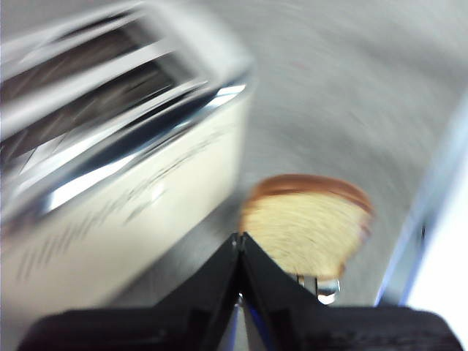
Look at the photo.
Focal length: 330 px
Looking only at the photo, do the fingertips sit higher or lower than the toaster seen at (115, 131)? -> lower
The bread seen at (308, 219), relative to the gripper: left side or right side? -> right
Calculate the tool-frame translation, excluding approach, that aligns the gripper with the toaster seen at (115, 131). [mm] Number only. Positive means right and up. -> [-79, 23]
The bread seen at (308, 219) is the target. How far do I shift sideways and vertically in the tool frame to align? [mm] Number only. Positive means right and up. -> [56, -58]
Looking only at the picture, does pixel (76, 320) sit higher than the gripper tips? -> no
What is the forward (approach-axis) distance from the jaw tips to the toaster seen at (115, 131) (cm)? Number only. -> 9.5
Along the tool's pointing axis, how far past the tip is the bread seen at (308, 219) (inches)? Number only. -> 5.1
